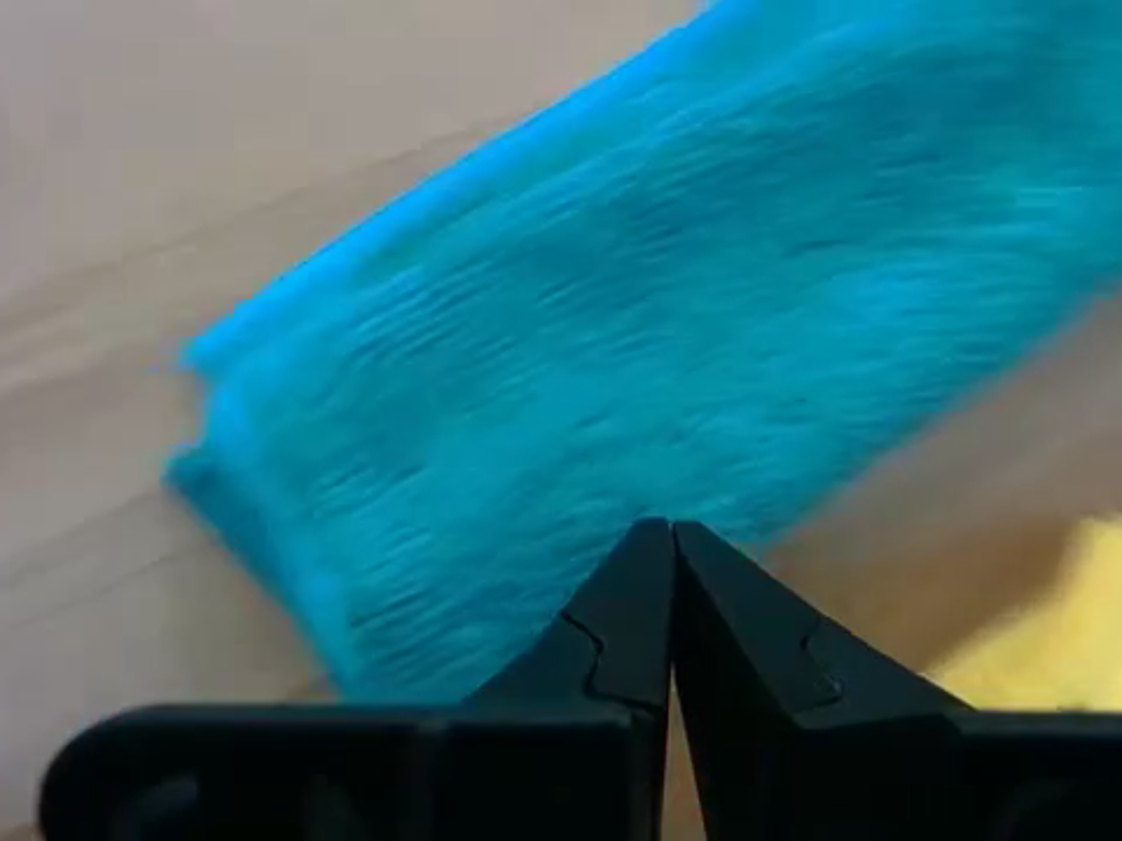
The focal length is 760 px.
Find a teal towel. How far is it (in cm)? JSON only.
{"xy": [672, 304], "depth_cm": 12.8}
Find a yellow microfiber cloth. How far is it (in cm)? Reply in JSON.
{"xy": [1109, 650], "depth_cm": 14.1}
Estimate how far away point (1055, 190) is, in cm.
13.7
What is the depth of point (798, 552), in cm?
13.6
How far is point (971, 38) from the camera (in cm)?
13.2
